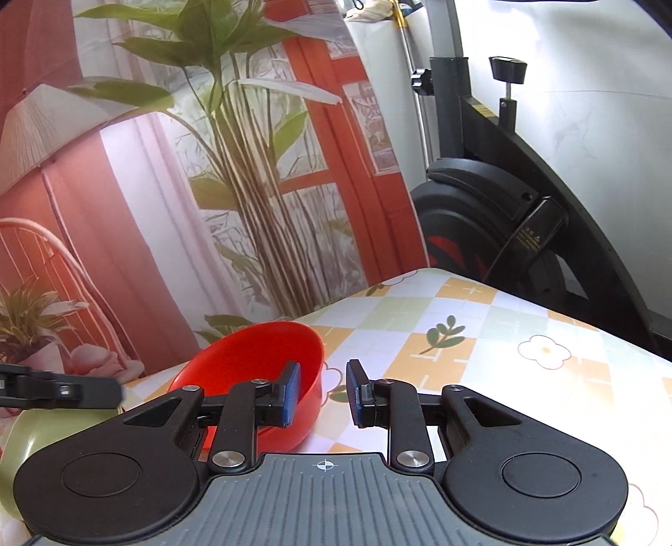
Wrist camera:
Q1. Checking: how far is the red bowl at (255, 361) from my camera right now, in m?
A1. 0.215 m

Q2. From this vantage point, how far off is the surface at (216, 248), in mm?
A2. 429 mm

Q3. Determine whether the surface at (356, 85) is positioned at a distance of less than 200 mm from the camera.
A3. No

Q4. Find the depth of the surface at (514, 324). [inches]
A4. 8.5 in

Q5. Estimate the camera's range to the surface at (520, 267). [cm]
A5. 38.5 cm

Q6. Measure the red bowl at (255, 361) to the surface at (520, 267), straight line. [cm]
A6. 38.3 cm

